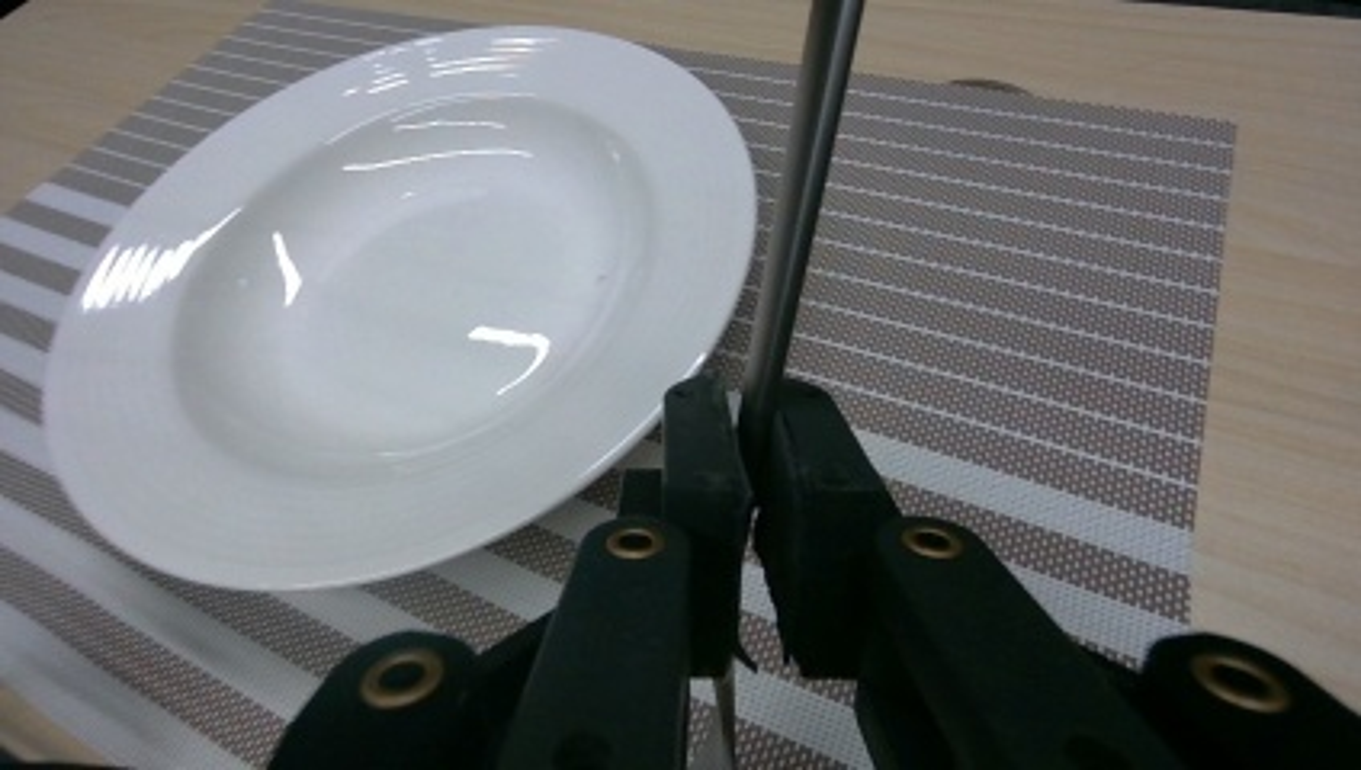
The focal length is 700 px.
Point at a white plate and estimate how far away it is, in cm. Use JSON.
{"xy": [383, 290], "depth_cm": 23.4}
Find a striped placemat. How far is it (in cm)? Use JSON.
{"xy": [1025, 242], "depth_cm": 21.5}
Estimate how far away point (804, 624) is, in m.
0.08
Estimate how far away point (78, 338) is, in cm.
20.4
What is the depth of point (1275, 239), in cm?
20.3
